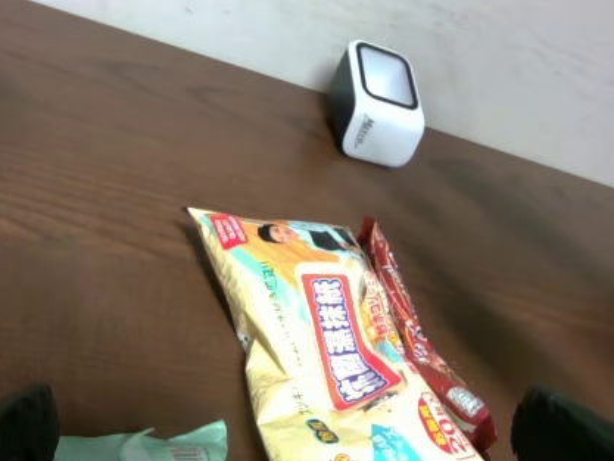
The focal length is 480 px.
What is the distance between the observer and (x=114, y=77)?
44.1cm

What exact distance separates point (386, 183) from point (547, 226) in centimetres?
23.6

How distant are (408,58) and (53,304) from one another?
51.0cm

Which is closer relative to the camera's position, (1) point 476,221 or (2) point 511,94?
(1) point 476,221

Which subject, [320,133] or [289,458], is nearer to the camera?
[289,458]

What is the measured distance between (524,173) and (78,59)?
23.49 inches

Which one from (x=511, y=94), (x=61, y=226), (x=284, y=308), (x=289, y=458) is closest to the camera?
(x=289, y=458)

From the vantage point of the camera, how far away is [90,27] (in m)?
0.494

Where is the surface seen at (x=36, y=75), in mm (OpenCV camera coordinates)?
(-229, -131, 393)

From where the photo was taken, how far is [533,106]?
2.250 feet

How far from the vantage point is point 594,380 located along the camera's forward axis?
1.335 ft

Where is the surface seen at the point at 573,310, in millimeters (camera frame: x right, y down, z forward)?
(261, 78, 479)

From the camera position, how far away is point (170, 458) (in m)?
0.197

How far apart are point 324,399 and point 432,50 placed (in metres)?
0.494

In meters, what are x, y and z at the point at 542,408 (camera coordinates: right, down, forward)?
(0.042, 0.032, 0.087)

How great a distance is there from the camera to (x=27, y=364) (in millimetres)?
222

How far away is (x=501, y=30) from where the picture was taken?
60.3 cm

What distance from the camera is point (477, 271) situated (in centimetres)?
45.7

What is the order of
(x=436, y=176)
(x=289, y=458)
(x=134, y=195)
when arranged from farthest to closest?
(x=436, y=176), (x=134, y=195), (x=289, y=458)

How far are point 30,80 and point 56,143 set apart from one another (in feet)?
0.286

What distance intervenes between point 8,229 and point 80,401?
11.9 cm

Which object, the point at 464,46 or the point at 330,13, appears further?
the point at 464,46

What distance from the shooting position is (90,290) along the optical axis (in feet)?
0.874
